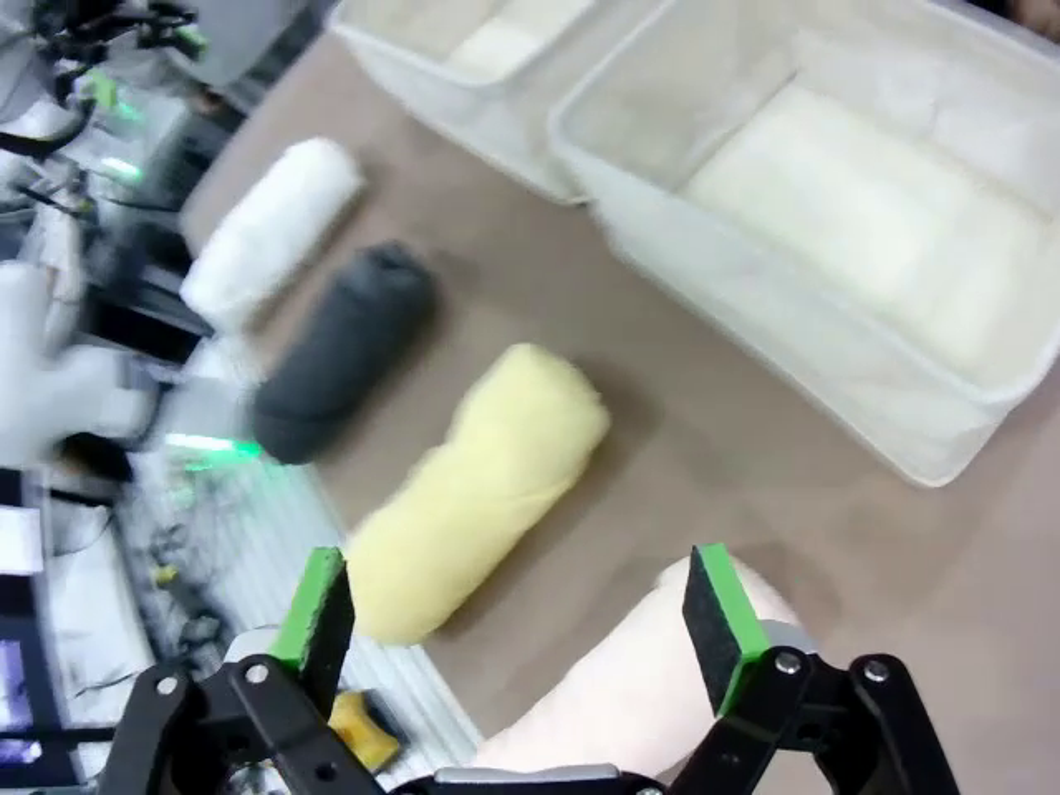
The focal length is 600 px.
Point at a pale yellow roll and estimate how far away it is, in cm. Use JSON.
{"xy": [527, 426], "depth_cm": 33.8}
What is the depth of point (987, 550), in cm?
25.8
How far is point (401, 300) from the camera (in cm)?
42.5
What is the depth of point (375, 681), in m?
0.599
